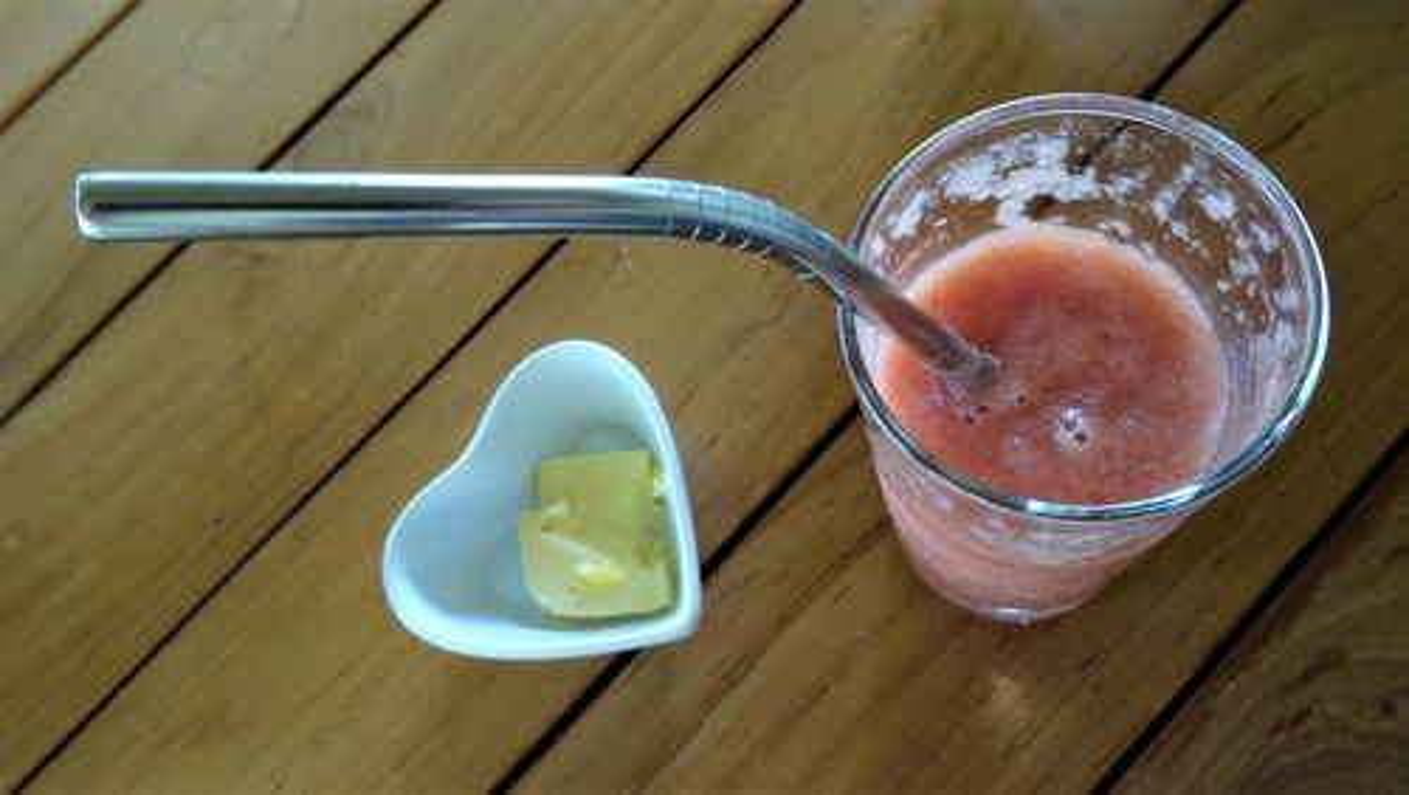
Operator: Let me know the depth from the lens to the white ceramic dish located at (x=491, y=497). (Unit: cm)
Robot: 38.3 centimetres
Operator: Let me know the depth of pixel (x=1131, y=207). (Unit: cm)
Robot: 36.1 centimetres
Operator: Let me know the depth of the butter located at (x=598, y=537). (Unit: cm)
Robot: 37.3 centimetres
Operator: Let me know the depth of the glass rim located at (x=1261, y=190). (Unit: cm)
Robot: 33.3 centimetres
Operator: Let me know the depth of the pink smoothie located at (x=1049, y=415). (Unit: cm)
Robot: 34.3 centimetres
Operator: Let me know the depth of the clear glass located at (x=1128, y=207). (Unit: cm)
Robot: 36.1 centimetres
